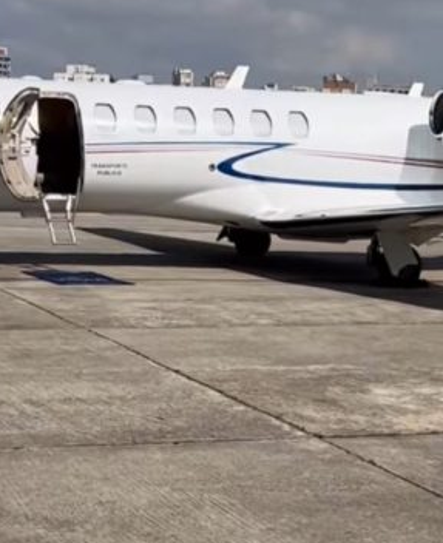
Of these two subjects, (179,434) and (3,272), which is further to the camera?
(3,272)

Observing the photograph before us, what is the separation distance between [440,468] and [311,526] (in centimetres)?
151

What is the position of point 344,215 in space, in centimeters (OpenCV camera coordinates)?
(167, -76, 1678)

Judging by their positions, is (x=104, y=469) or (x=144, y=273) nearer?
(x=104, y=469)

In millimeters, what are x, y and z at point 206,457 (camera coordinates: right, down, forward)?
(-90, 1086, 7246)

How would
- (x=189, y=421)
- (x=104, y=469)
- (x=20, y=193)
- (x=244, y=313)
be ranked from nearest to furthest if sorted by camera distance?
(x=104, y=469), (x=189, y=421), (x=244, y=313), (x=20, y=193)

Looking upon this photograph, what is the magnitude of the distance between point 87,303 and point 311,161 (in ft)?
17.1

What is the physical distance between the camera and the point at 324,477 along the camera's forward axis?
6.88 m

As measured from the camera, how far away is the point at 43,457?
714 cm

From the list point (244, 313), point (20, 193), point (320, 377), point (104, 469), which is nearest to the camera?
point (104, 469)

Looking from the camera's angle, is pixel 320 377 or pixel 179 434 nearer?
pixel 179 434

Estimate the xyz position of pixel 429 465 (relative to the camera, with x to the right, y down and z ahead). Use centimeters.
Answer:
(122, 114, 724)

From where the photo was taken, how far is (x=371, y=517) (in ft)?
20.1

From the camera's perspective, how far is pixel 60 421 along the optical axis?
8081 mm

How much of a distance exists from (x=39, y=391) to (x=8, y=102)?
27.4ft

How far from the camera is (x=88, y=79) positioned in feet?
61.6

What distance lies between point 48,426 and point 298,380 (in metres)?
2.57

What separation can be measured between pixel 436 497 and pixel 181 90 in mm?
12140

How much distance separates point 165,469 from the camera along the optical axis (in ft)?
22.7

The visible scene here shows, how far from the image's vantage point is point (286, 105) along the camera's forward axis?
18.1 metres

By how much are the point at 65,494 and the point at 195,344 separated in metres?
5.08

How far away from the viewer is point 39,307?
532 inches

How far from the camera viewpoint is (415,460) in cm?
736
